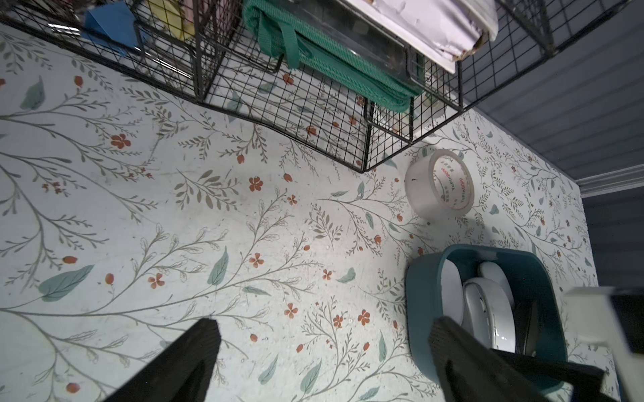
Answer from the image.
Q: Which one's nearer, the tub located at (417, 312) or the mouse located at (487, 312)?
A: The tub
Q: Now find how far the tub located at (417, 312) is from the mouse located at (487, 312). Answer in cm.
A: ~12.6 cm
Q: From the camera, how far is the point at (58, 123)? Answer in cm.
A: ~19.7 cm
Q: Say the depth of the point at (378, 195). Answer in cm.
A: ~32.6 cm
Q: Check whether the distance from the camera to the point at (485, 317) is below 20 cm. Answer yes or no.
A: No
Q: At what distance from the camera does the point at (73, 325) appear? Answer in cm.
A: ~17.2 cm
